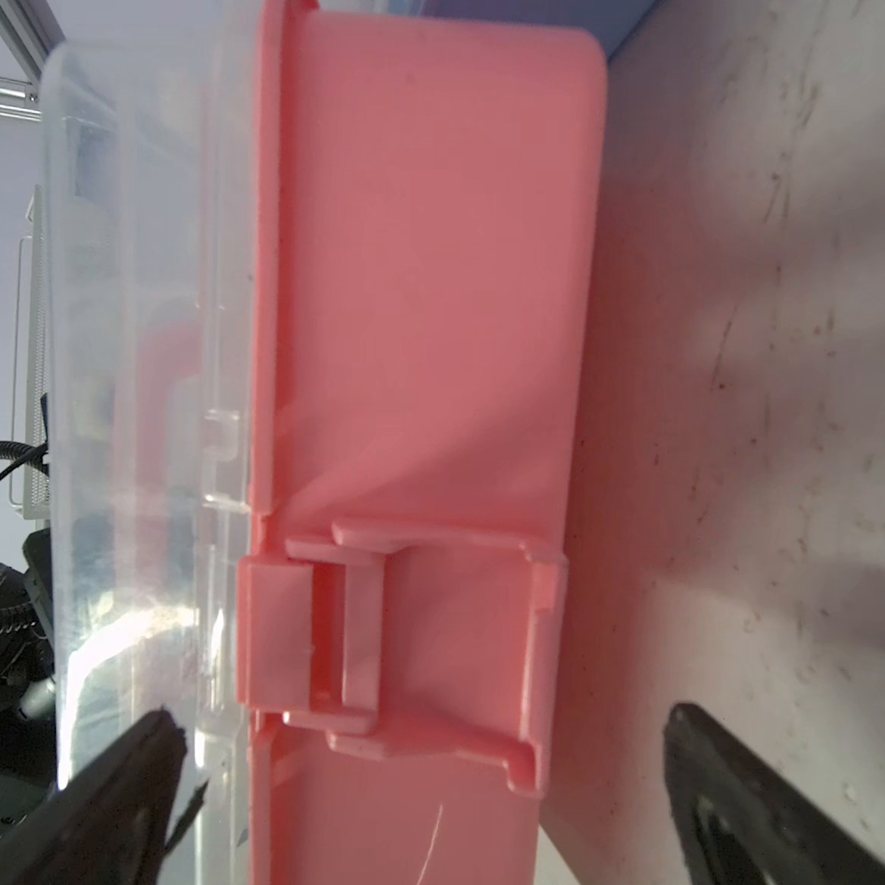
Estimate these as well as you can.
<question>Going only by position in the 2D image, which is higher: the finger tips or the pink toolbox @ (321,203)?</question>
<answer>The pink toolbox @ (321,203).</answer>
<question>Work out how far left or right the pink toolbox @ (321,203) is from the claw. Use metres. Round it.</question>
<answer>0.02 m to the left.</answer>
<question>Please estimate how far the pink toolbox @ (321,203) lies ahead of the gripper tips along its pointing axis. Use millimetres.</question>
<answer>37 mm.</answer>
